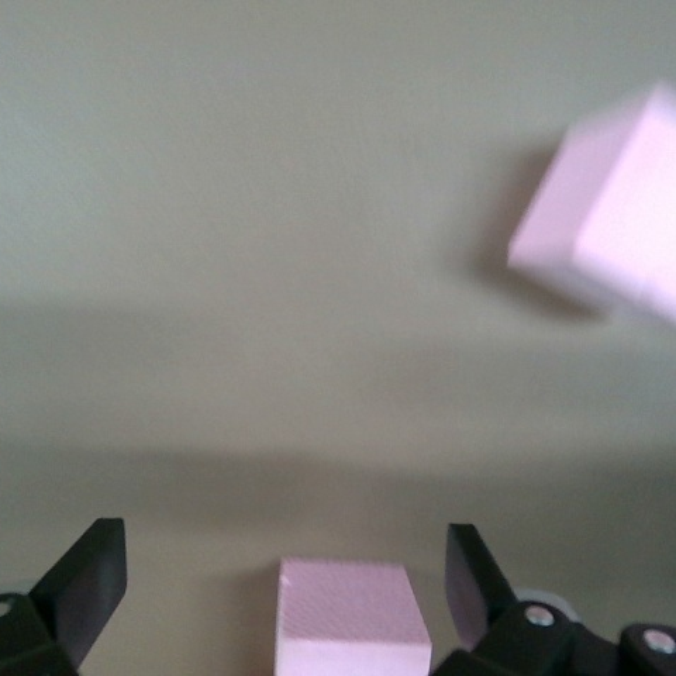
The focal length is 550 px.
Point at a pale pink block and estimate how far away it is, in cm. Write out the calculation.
Location: (345, 620)
Edge pixels: (276, 616), (421, 616)
Size in the image = 421 - 276 = 145 px
True size ≈ 5.8 cm
Depth = focal length × true size / size in the image = 550 × 5.8 / 145 = 22.0 cm
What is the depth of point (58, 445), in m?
0.244
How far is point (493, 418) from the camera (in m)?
0.252
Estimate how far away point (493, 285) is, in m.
0.243
